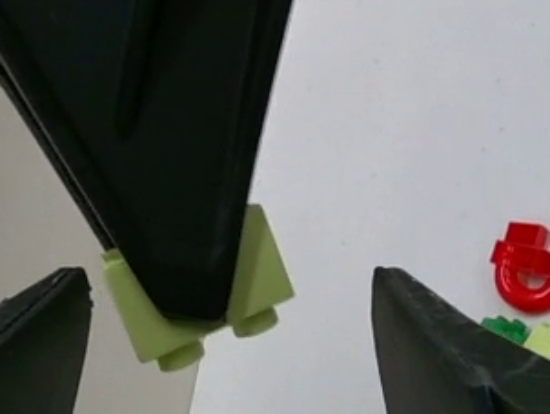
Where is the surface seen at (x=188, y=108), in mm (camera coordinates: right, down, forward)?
(-15, -17, 122)

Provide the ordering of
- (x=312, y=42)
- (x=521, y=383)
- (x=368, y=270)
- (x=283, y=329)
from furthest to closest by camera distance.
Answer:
(x=312, y=42), (x=283, y=329), (x=368, y=270), (x=521, y=383)

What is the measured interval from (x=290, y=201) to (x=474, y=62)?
0.205 m

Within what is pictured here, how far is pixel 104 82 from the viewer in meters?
0.119

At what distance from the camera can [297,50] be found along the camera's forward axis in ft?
2.449

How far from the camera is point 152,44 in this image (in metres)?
0.120

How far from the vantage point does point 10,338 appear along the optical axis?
0.345ft

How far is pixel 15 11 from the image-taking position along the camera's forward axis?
115mm

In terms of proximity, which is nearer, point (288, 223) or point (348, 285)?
point (348, 285)

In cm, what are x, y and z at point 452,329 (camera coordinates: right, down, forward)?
(2.6, 1.8, 10.6)

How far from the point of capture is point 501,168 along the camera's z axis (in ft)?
1.669

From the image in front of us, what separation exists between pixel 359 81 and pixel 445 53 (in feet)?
0.298

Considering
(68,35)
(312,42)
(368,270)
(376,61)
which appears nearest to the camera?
(68,35)

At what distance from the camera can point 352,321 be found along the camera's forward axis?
1.829ft

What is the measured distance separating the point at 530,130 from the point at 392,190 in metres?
0.119

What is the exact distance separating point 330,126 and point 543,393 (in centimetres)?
58.8

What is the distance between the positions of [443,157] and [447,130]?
2.3 cm

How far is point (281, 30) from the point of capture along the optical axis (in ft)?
0.409

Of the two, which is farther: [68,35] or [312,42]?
[312,42]

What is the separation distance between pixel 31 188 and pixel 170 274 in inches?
19.30

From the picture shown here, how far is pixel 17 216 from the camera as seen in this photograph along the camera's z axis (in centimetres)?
56.4

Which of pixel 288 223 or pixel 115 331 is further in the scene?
pixel 288 223

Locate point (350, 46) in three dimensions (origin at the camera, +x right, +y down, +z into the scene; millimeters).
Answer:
(72, -153, 683)
